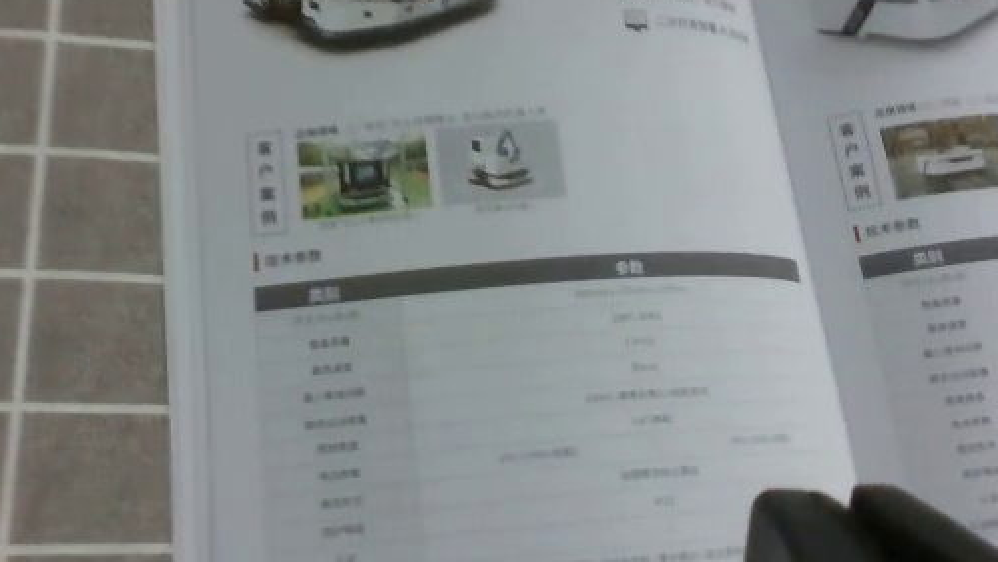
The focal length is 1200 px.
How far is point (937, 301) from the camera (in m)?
0.403
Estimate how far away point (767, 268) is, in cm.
39.9
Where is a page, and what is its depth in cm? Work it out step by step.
Position in the image: (499, 357)
Edge pixels: (167, 256), (787, 187)
Apparent size = sqrt((787 - 167)^2 + (256 - 187)^2) = 624 px
Actual size: about 20.9 cm
Depth = focal length * actual size / apparent size = 1200 * 20.9 / 624 = 40.2 cm
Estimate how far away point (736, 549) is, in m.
0.368
